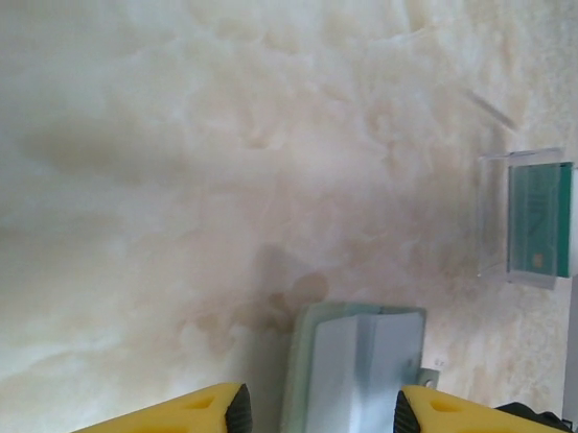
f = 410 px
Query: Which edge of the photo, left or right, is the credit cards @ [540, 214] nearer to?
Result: right
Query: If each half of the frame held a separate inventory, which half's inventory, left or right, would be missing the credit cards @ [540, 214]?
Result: left
